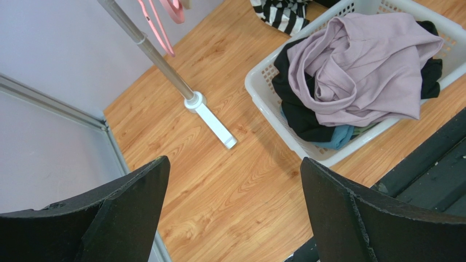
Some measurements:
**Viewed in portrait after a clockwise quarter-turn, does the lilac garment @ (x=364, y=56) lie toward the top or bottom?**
bottom

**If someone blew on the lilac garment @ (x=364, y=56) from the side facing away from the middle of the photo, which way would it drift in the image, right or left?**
left

